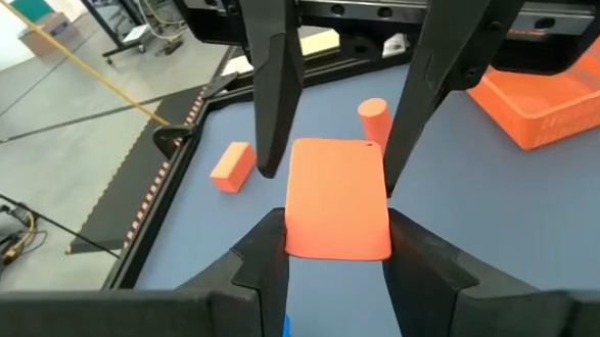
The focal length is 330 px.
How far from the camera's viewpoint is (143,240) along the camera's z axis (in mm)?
404

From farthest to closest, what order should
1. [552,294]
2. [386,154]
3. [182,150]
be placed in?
[182,150] → [386,154] → [552,294]

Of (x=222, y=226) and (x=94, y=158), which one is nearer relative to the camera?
(x=222, y=226)

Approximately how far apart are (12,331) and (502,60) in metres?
0.18

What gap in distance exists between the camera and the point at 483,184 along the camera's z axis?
303 millimetres

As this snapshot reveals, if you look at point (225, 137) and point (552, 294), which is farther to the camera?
point (225, 137)

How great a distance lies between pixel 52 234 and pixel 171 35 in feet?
9.13

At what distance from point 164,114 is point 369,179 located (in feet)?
9.49

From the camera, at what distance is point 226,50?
3194 millimetres

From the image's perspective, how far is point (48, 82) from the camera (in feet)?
15.04

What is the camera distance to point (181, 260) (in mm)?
376

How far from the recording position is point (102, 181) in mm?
2338

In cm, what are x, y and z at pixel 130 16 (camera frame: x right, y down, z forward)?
(-215.4, -192.7, 421.6)

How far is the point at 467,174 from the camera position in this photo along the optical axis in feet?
1.04

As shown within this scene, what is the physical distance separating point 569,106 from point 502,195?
8.9 cm

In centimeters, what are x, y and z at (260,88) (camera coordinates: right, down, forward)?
(-1.5, -3.0, 12.6)

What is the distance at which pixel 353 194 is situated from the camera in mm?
103

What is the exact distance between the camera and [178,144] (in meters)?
0.53

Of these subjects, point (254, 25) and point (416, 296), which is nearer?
point (416, 296)

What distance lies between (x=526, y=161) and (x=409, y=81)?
0.26 meters

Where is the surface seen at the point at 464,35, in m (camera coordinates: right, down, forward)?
(0.056, -0.045, 0.110)

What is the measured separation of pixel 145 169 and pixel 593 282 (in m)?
2.38

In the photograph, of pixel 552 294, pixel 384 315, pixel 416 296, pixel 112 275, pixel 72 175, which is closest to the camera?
pixel 552 294
